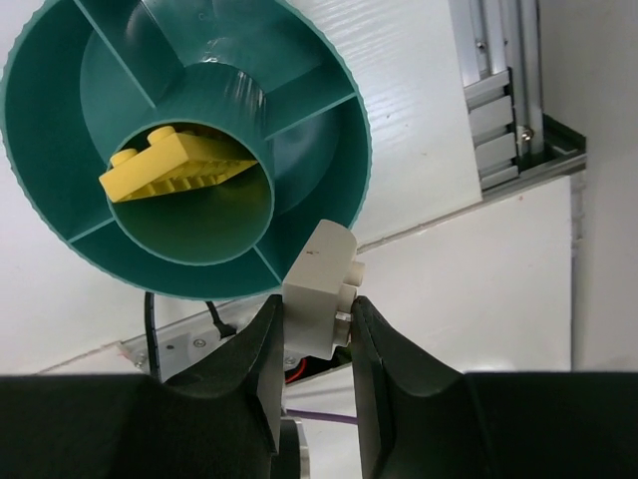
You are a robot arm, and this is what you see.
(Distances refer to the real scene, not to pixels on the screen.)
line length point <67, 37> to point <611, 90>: 29.3 cm
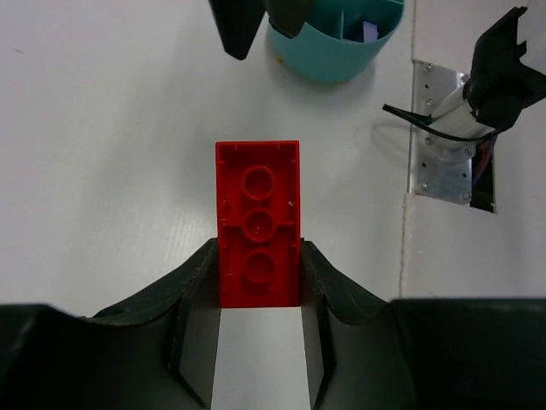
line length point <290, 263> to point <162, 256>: 25.6 cm
